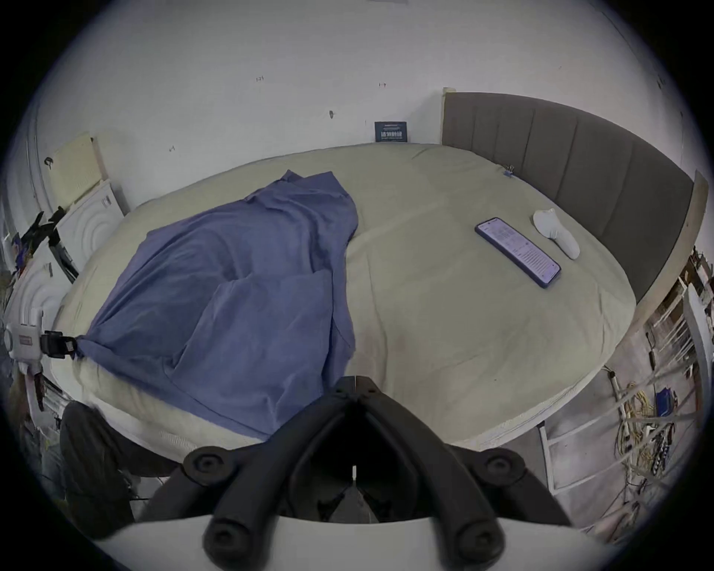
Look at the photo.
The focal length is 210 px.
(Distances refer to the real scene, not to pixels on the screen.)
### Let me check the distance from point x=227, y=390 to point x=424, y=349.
About 199 mm.

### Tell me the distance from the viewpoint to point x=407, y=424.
About 65 mm.

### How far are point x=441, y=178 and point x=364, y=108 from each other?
About 750 mm.

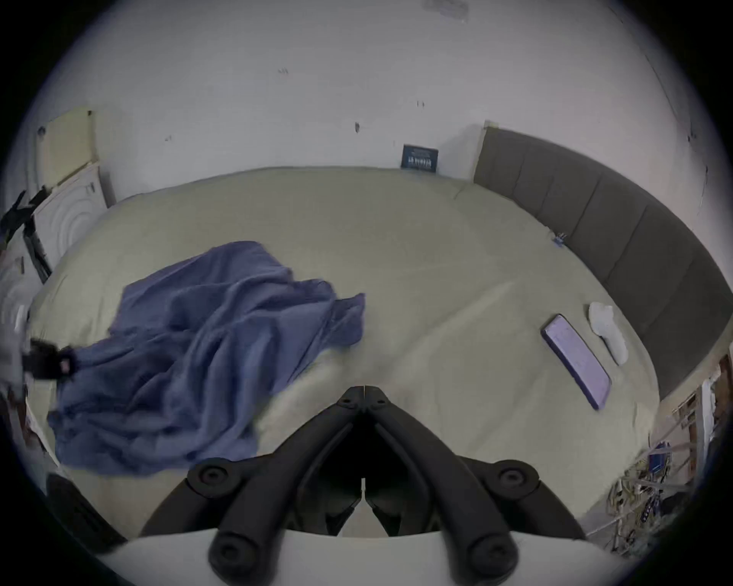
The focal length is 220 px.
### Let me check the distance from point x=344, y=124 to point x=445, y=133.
About 468 mm.

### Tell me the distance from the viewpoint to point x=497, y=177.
About 690 mm.

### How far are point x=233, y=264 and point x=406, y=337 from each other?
About 251 mm.

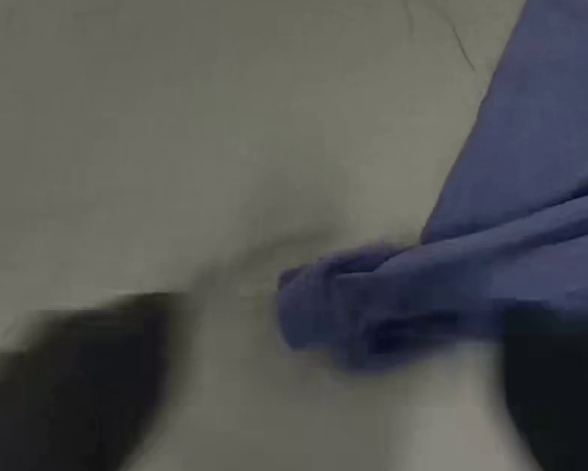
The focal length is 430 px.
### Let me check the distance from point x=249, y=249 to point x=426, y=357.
About 91 mm.

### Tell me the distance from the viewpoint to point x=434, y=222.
About 204 mm.

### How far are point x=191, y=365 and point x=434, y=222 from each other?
About 131 mm.

